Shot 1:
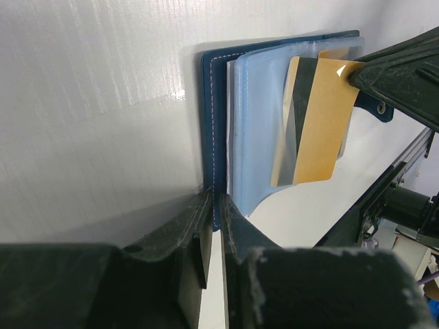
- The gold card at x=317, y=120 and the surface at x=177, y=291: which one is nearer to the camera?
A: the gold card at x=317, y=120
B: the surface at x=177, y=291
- B: the surface at x=177, y=291
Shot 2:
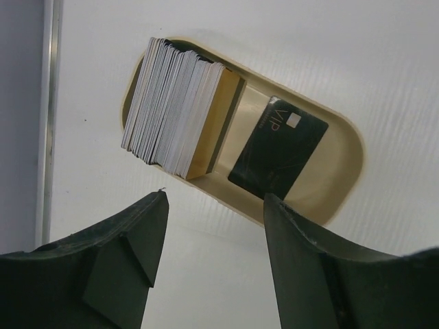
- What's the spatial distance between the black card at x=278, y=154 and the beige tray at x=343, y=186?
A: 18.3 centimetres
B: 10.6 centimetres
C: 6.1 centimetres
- C: 6.1 centimetres
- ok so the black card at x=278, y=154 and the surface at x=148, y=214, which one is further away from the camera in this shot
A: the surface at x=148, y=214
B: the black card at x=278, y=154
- B: the black card at x=278, y=154
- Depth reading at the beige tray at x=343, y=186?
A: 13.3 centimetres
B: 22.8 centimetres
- B: 22.8 centimetres
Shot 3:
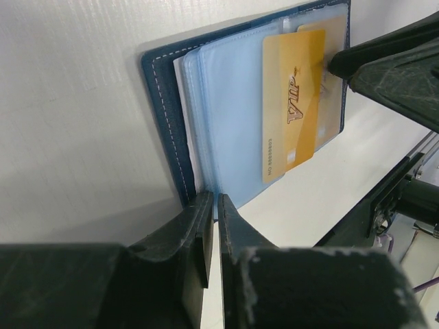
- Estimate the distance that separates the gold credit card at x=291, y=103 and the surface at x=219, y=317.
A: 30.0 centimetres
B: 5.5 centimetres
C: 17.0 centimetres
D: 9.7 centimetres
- C: 17.0 centimetres
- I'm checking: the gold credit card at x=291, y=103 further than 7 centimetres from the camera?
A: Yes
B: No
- A: Yes
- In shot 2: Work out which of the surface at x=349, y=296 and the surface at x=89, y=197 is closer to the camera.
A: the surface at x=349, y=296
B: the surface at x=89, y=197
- A: the surface at x=349, y=296
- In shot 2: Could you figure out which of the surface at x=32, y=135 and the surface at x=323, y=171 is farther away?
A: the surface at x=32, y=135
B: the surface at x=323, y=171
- A: the surface at x=32, y=135
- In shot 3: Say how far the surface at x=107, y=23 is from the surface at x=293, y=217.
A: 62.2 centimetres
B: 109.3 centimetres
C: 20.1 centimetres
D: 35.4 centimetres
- C: 20.1 centimetres
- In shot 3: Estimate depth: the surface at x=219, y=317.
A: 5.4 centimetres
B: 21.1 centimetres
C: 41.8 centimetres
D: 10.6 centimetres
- B: 21.1 centimetres
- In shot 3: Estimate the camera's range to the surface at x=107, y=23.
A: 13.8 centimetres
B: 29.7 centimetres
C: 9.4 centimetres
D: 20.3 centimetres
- C: 9.4 centimetres
